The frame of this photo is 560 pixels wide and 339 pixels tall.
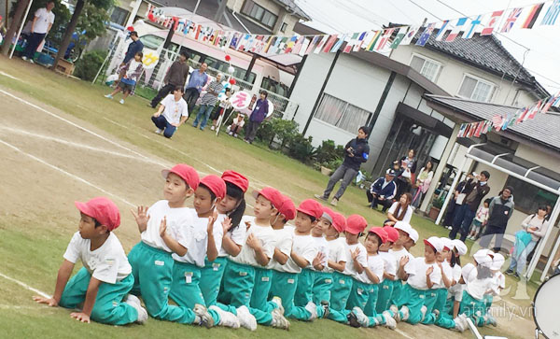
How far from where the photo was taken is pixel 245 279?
8.07 meters

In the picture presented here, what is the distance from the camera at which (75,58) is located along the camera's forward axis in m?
25.8

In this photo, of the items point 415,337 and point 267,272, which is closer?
point 267,272

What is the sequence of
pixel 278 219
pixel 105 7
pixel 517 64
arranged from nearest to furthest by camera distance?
pixel 278 219
pixel 105 7
pixel 517 64

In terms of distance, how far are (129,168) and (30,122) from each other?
1758 mm

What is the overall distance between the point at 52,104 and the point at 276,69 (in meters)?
25.2

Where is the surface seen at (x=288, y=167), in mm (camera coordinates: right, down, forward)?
(265, -56, 24156)

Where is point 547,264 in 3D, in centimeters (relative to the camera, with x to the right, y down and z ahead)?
(688, 245, 2077)

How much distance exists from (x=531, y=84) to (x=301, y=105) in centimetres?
2132

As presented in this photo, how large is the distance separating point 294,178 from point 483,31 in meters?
8.03

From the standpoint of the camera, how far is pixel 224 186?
7059mm

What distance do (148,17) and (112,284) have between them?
2865 cm

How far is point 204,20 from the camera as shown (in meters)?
36.6

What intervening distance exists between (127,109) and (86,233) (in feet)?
49.0

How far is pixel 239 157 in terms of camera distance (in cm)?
2069

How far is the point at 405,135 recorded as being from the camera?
35.5 metres

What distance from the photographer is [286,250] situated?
8.26 metres

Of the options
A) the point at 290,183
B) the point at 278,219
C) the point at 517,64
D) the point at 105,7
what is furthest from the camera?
the point at 517,64

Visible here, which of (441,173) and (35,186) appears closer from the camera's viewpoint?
(35,186)

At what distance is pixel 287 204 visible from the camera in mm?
8094

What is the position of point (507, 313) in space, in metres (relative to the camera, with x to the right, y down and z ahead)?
(3.75, 2.37, 13.34)

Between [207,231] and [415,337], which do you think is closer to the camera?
[207,231]

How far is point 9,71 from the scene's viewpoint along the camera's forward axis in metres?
17.7
